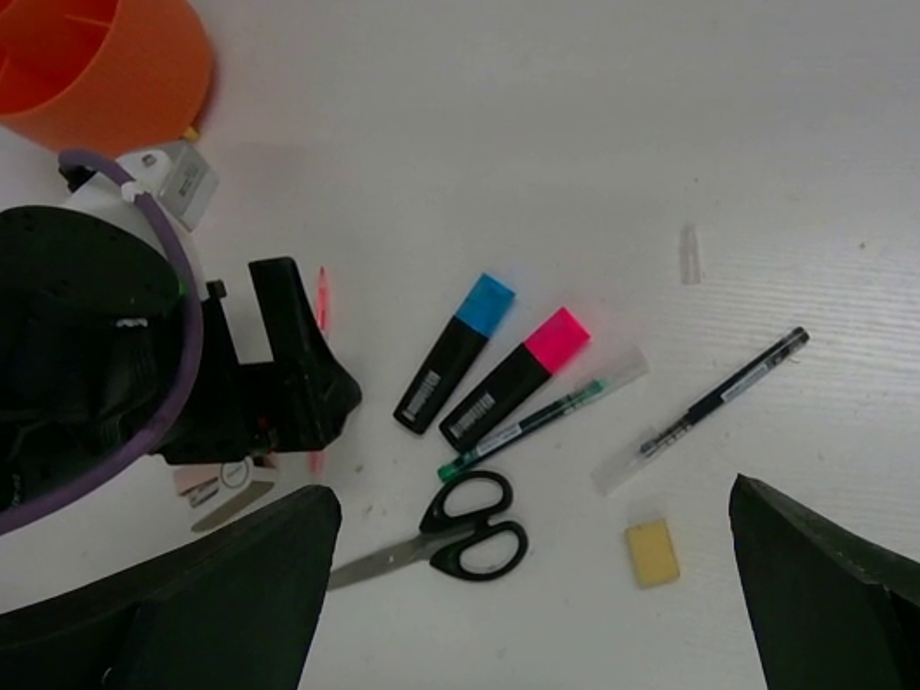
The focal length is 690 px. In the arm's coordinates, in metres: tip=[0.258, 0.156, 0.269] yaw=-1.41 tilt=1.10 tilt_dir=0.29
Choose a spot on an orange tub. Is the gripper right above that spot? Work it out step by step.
Orange tub: pixel (103, 65)
Where the gripper would land: (659, 531)
Gap right in the image ≈ -0.313 m
Gap up in the image ≈ 0.284 m
Image right, in the arm's axes = (cos(yaw), sin(yaw)) = (cos(-1.41), sin(-1.41)) = (0.160, -0.987)
Image up, in the arm's axes = (-sin(yaw), cos(yaw)) = (0.987, 0.160)
Move = gap right × image right + gap up × image up = -0.313 × (0.160, -0.987) + 0.284 × (0.987, 0.160) = (0.230, 0.354) m
Goal = tip + move = (0.258, 0.156) + (0.230, 0.354) = (0.488, 0.510) m
Length of the move = √(0.230² + 0.354²) = 0.422 m
Lined up (within 0.02 m)? 0.422 ≥ 0.02, so no
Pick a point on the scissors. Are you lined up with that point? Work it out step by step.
Scissors: pixel (446, 534)
Where the gripper would land: (659, 531)
Gap right in the image ≈ -0.126 m
Gap up in the image ≈ 0.001 m
Image right, in the arm's axes = (cos(yaw), sin(yaw)) = (cos(-1.41), sin(-1.41)) = (0.160, -0.987)
Image up, in the arm's axes = (-sin(yaw), cos(yaw)) = (0.987, 0.160)
Move = gap right × image right + gap up × image up = -0.126 × (0.160, -0.987) + 0.001 × (0.987, 0.160) = (-0.019, 0.125) m
Goal = tip + move = (0.258, 0.156) + (-0.019, 0.125) = (0.239, 0.281) m
Length of the move = √((-0.019)² + 0.125²) = 0.126 m
Lined up (within 0.02 m)? 0.126 ≥ 0.02, so no
